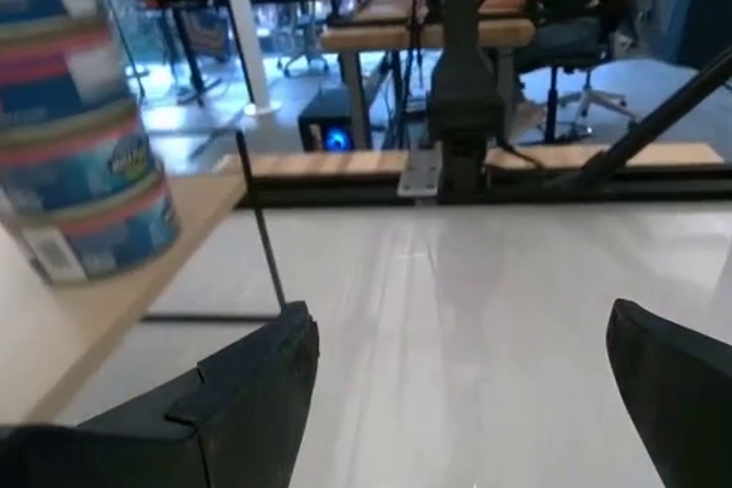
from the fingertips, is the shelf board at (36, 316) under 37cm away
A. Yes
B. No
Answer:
A.
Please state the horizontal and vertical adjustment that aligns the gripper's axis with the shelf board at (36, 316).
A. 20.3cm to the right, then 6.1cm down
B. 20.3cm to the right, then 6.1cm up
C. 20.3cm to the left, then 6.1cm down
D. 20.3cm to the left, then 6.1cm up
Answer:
C.
